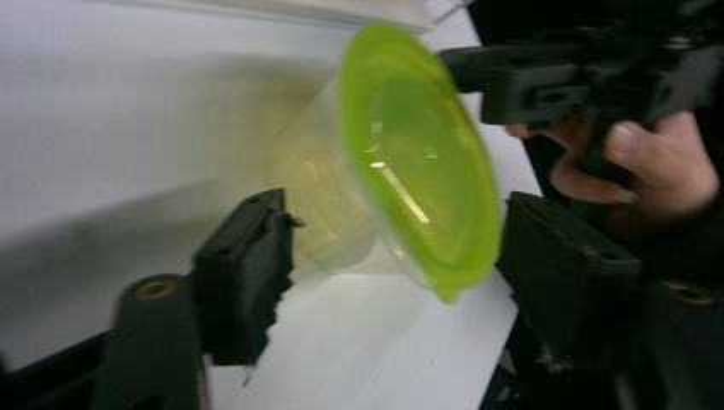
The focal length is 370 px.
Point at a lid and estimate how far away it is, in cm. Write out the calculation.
Pixel: (414, 144)
Endpoints: (356, 36), (482, 279)
Apparent size = √((482 − 356)² + (279 − 36)²) = 274 px
Physical size ≈ 9.8 cm
Distance from the camera = focal length × physical size / apparent size = 370 × 9.8 / 274 = 13.2 cm
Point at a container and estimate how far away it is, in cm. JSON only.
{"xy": [376, 146], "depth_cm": 11.8}
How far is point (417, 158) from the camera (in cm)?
13.8
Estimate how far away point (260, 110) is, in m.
0.164
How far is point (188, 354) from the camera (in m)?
0.051
